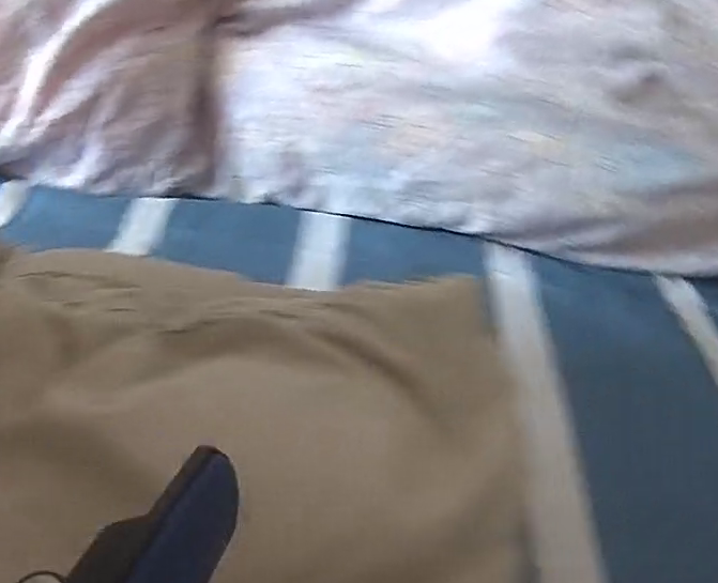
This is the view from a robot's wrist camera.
I want to know how far the spot at (564,81) is from the camera. In metres, please.
Answer: Along the camera's viewing axis, the spot at (564,81) is 0.398 m out.
I want to know how far the spot at (668,25) is from the camera. In metres, please.
Answer: Along the camera's viewing axis, the spot at (668,25) is 0.382 m out.
I want to know how far the spot at (610,50) is from the camera. In metres, please.
Answer: Along the camera's viewing axis, the spot at (610,50) is 0.390 m out.
